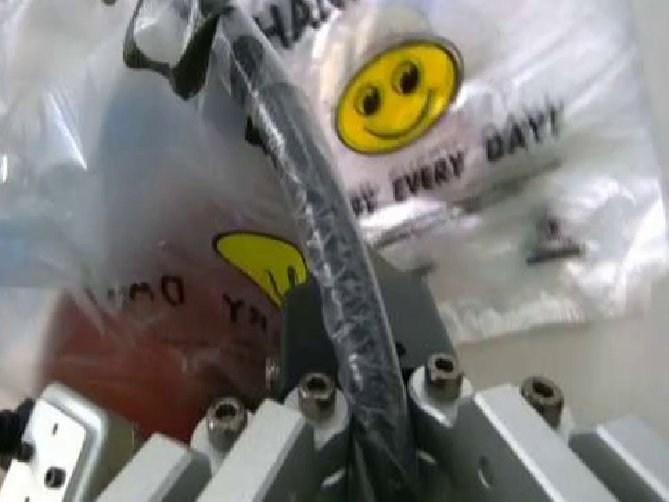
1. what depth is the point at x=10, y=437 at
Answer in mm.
152
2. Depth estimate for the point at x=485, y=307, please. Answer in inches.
15
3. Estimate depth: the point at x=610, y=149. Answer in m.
0.33
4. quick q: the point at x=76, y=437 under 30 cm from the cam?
yep
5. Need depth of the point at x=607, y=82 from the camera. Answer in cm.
32
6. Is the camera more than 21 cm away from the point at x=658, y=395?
yep
